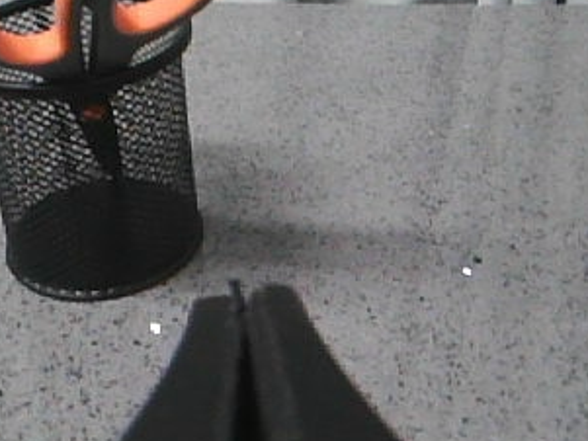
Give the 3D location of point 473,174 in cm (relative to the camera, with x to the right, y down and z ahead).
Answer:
(8.2, -2.1, 44.0)

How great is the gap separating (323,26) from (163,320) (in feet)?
0.875

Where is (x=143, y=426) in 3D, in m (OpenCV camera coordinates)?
(-0.013, 0.018, 0.085)

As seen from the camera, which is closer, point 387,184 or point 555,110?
point 387,184

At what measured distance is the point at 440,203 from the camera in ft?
1.383

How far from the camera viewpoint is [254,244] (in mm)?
399

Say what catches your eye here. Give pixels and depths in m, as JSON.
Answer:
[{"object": "bucket", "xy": [98, 172], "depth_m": 0.348}]

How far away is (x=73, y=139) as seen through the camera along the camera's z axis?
13.24 inches

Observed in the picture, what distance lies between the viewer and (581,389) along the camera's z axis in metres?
0.333

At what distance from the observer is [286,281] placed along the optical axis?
1.246ft

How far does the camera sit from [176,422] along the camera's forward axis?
0.085m

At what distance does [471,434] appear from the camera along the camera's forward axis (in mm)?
318

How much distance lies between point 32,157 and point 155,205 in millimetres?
51

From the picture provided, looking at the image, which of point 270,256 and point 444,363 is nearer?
point 444,363

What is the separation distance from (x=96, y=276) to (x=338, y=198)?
115 mm

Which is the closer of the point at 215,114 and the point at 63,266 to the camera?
the point at 63,266

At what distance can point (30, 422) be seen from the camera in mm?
324

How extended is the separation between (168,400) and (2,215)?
0.307 meters
